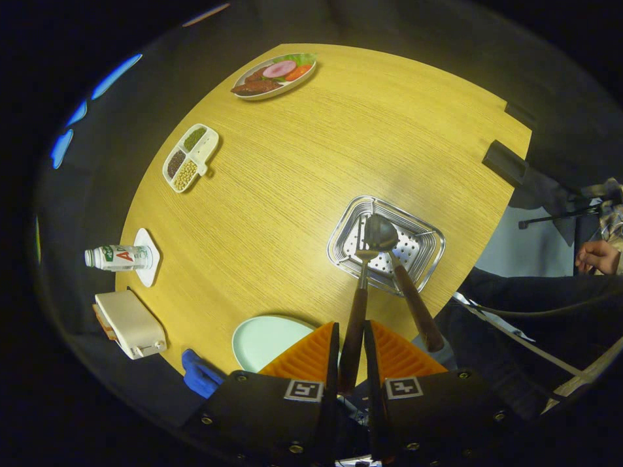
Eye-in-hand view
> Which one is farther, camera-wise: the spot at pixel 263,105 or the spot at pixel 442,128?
The spot at pixel 263,105 is the more distant one.
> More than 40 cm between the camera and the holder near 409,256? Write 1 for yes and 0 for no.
0
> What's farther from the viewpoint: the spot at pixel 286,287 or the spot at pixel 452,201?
The spot at pixel 286,287 sits farther back.
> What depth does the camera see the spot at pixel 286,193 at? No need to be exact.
I'd estimate 32 cm.
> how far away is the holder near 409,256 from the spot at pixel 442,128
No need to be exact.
They're about 24 cm apart.
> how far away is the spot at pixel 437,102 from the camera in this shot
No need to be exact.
About 26 cm from the camera.
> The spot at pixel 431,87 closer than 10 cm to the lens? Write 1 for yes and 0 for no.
0
